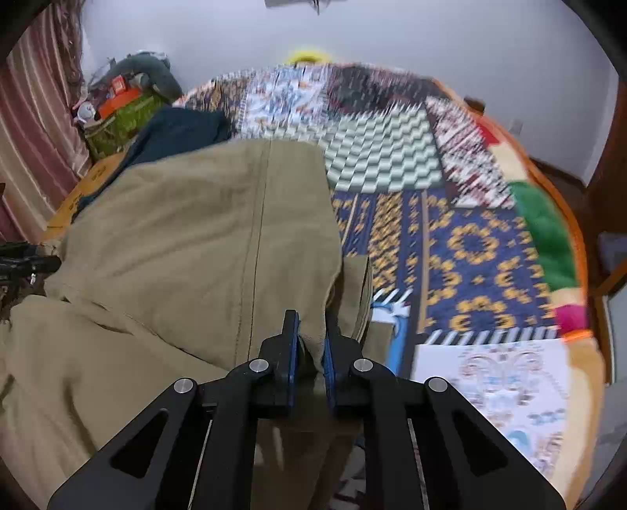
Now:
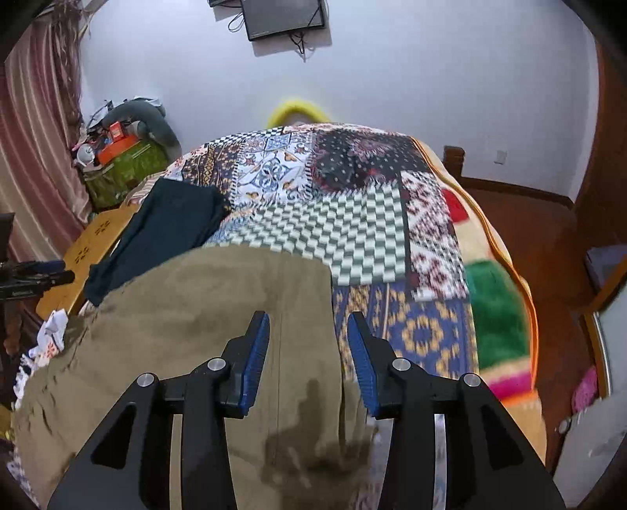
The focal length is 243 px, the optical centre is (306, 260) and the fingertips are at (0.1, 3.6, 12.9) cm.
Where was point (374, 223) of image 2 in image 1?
[400, 139]
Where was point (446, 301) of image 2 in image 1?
[493, 209]
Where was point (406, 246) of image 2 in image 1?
[439, 159]
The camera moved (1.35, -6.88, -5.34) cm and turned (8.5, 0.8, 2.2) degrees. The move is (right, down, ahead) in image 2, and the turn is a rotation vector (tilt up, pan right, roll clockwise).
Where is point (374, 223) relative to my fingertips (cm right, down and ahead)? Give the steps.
In image 1: (400, 139)
Lens distortion: too large to triangulate
Depth by eye ≈ 35.7 cm
Right of the camera ≈ 10.4 cm
Down from the camera ≈ -5.5 cm
Offset = (right, down, depth) - fingertips = (10.4, -5.5, 35.7) - (0.1, 3.6, 12.9) = (10.3, -9.1, 22.8) cm
Between the fingers? no
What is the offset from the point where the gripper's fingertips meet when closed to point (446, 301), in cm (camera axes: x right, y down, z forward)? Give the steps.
In image 1: (493, 209)
Lens distortion: too large to triangulate
Depth by eye ≈ 22.7 cm
Right of the camera ≈ 15.0 cm
Down from the camera ≈ 4.4 cm
Offset = (right, down, depth) - fingertips = (15.0, 4.4, 22.7) - (0.1, 3.6, 12.9) = (14.9, 0.8, 9.8) cm
Between the fingers? no
